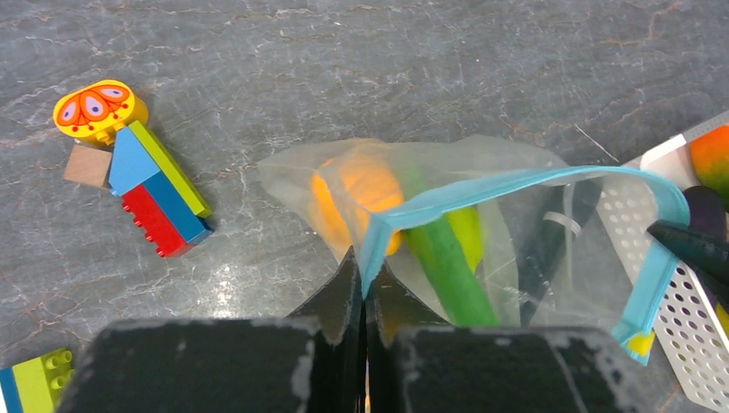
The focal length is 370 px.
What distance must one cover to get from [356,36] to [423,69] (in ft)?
0.26

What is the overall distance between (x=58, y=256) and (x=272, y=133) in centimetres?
21.4

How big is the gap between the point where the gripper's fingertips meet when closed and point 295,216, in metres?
0.22

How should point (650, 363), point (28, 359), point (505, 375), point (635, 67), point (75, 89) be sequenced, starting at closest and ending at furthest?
1. point (505, 375)
2. point (28, 359)
3. point (75, 89)
4. point (650, 363)
5. point (635, 67)

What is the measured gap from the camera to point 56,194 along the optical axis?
1.063 ft

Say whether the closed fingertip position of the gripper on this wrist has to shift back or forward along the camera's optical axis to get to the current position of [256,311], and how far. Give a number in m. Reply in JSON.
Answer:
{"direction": "forward", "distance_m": 0.194}

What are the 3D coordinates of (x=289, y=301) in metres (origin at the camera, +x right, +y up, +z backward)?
(-0.077, -0.088, -0.349)

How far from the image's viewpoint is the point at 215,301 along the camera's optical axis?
0.34 m

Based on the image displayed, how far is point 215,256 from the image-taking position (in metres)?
0.34

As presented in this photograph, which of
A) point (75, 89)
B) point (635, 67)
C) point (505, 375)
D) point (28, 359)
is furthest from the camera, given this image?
point (635, 67)

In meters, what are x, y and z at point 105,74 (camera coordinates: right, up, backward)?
(-0.248, 0.124, -0.343)

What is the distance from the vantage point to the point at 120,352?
0.03 m

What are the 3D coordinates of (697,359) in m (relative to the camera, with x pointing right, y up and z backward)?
(0.335, -0.155, -0.378)

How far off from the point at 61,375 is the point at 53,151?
0.19 m

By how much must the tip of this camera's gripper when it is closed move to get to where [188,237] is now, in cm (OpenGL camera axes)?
(-15.1, -0.6, -16.1)

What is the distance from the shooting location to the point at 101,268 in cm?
32.3

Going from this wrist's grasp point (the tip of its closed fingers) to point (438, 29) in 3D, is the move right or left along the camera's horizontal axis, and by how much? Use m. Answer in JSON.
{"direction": "right", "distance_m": 0.078}

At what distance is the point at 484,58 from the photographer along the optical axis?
16.53 inches

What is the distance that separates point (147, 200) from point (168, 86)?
0.12m

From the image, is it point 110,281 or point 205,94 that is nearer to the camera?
point 110,281

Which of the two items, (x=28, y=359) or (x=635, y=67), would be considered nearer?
(x=28, y=359)

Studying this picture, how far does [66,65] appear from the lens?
33.8cm

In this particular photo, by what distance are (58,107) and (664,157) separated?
2.054ft

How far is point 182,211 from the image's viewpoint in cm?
31.2

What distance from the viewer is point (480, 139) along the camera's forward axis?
40.4 centimetres

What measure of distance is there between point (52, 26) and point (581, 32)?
1.853 ft

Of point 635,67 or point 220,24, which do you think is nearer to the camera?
point 220,24
